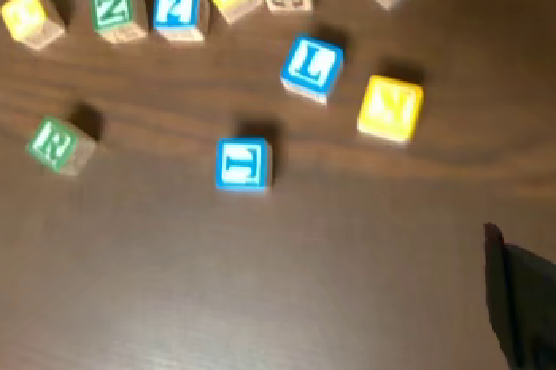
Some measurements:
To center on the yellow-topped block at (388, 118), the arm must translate right.
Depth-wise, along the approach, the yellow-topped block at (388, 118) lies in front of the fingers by 0.197 m.
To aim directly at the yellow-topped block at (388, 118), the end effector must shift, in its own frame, down.
